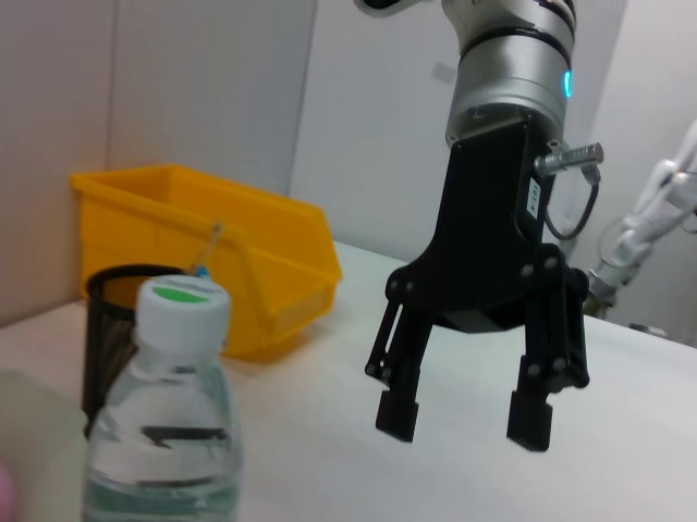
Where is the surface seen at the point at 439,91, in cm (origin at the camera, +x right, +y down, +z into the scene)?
(13.5, -23.7, 91.4)

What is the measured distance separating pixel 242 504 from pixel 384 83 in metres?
0.676

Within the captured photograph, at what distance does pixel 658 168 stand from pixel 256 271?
6.493 ft

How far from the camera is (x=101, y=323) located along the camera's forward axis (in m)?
0.406

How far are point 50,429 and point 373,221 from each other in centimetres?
67.0

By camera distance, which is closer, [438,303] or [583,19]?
[438,303]

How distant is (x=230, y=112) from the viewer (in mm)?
807

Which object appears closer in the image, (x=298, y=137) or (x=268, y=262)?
(x=268, y=262)

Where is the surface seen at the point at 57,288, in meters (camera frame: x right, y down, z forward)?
(-0.259, 0.023, 0.611)

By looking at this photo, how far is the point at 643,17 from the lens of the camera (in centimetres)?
244.4

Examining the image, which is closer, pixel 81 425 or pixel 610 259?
pixel 81 425

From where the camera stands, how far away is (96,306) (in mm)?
405

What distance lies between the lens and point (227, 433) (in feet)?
0.833

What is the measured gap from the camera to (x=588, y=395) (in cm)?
64.1

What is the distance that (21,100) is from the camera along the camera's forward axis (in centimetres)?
52.1

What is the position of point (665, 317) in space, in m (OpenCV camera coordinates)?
(1.138, 0.187, 2.349)

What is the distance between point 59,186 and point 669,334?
2.239m

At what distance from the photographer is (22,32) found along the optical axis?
50.6cm

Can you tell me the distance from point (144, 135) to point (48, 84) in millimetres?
135

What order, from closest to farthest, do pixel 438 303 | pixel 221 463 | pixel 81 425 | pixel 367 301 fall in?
pixel 221 463, pixel 438 303, pixel 81 425, pixel 367 301

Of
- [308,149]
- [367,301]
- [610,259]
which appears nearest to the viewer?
[367,301]

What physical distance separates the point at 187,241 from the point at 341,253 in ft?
1.314

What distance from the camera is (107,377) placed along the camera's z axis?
41.2cm
